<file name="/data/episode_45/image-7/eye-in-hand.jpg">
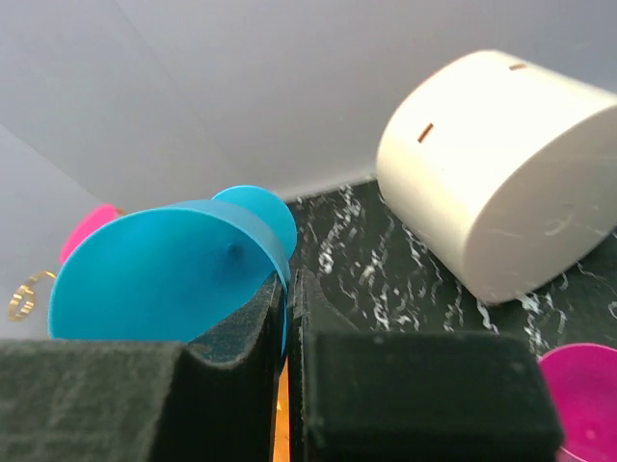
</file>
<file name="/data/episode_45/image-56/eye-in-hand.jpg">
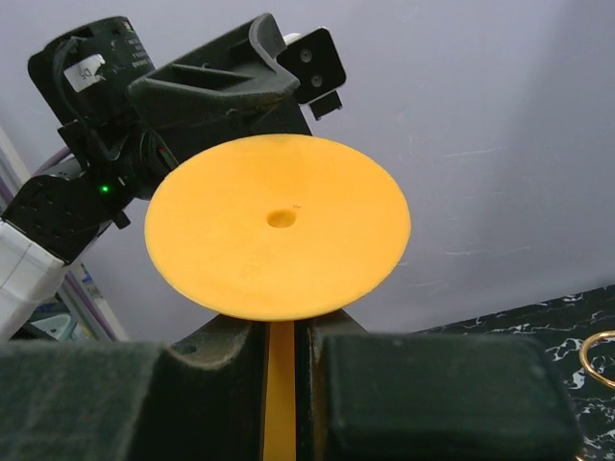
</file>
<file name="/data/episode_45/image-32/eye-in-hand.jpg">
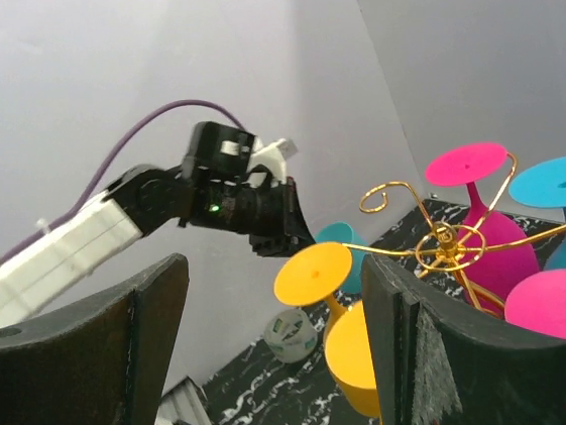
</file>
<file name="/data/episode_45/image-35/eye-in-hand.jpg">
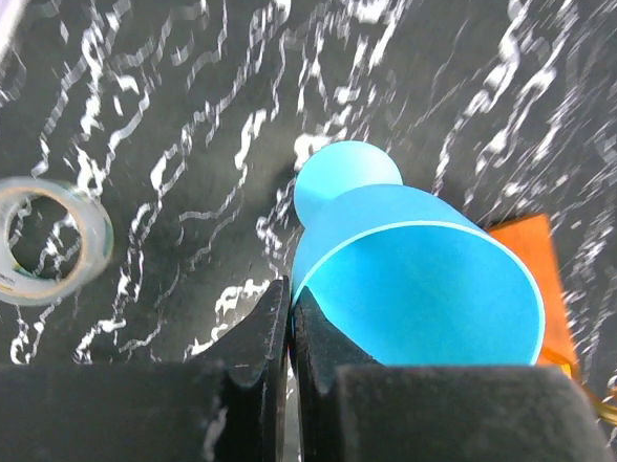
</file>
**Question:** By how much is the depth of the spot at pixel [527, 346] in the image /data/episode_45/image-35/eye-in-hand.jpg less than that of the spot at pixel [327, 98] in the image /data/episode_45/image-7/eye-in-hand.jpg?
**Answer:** 533 mm

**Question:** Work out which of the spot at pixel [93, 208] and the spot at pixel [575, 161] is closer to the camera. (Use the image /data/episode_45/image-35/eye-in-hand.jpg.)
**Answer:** the spot at pixel [93, 208]

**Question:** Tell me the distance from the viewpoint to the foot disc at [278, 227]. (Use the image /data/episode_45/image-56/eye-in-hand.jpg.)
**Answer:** 109 mm

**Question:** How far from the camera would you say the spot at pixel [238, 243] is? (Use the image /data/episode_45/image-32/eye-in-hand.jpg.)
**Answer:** 835 mm

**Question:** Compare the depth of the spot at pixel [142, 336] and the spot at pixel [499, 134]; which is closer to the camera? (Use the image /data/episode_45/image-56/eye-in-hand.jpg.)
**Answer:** the spot at pixel [499, 134]

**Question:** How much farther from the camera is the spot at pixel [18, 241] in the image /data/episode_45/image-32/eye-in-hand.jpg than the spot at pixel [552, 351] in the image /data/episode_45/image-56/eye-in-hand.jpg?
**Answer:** 629 mm

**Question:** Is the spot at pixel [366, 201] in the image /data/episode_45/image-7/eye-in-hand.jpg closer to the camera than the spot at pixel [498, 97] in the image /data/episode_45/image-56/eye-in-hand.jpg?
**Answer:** nope

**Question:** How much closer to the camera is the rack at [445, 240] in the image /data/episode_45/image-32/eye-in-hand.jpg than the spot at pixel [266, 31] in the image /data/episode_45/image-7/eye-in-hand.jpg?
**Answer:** 270 mm

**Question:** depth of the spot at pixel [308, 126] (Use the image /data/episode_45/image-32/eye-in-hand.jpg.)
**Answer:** 857 mm

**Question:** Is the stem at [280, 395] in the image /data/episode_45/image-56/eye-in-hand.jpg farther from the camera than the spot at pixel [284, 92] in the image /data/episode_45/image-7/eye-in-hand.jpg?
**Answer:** nope

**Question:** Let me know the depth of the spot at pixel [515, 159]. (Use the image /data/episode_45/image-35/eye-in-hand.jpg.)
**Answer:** 404 mm

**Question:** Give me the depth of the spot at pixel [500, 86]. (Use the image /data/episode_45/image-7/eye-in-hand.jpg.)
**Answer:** 364 mm

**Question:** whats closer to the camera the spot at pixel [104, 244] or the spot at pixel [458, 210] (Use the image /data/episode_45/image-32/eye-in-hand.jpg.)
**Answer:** the spot at pixel [104, 244]

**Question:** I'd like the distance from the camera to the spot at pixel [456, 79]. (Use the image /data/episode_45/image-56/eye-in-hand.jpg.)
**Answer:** 568 mm

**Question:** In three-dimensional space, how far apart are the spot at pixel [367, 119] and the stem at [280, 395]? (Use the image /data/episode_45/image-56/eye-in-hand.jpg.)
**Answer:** 546 mm

